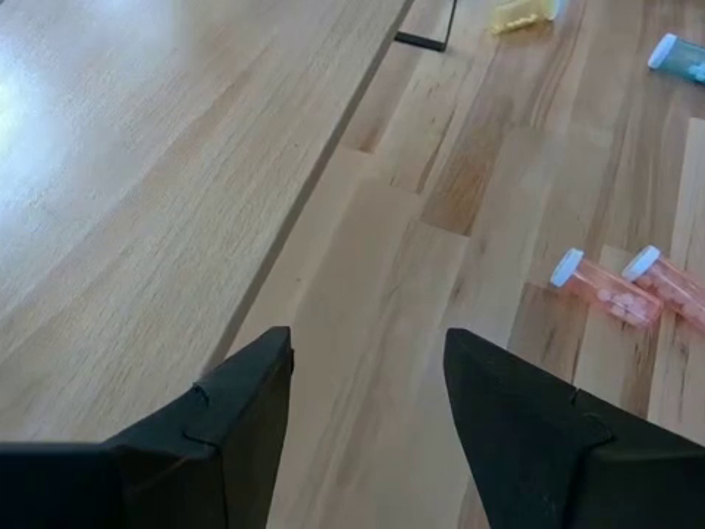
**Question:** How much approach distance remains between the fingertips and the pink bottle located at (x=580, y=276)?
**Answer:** roughly 20.1 centimetres

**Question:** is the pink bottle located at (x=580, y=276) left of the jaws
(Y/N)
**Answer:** N

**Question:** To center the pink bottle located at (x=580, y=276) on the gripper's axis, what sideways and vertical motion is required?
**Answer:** right by 15.5 centimetres, down by 5.8 centimetres

